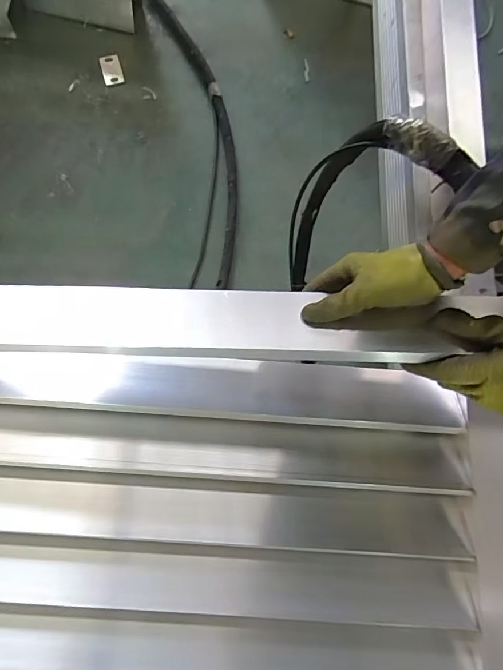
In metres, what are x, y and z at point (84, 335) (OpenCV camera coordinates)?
(-0.181, 0.001, 0.398)

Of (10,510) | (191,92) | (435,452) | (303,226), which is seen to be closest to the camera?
(10,510)

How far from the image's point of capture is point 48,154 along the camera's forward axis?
97.4 cm

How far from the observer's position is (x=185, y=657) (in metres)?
0.443

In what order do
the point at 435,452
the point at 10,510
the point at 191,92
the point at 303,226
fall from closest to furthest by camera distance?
the point at 10,510 → the point at 435,452 → the point at 303,226 → the point at 191,92

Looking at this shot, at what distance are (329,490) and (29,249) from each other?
3.012ft

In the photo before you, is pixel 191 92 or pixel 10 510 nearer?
pixel 10 510

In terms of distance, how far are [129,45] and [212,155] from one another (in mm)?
409

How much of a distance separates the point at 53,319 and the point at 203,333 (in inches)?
6.44

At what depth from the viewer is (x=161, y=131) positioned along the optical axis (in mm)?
1094

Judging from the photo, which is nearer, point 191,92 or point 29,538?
point 29,538

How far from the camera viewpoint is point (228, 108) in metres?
1.129

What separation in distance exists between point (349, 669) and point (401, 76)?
2.891 ft

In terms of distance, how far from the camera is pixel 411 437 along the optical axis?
576mm

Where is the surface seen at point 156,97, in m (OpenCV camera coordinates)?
(-0.281, -0.677, 1.112)

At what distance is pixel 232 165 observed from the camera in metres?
1.079

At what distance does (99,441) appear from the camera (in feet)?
1.528

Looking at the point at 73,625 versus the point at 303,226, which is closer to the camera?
the point at 73,625

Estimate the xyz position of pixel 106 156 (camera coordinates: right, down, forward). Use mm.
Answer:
(-402, -485, 1034)

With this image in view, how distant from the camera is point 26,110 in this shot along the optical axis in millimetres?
994

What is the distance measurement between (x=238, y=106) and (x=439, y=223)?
0.911 m

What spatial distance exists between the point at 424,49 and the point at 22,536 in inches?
36.29

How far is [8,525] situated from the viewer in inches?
16.63
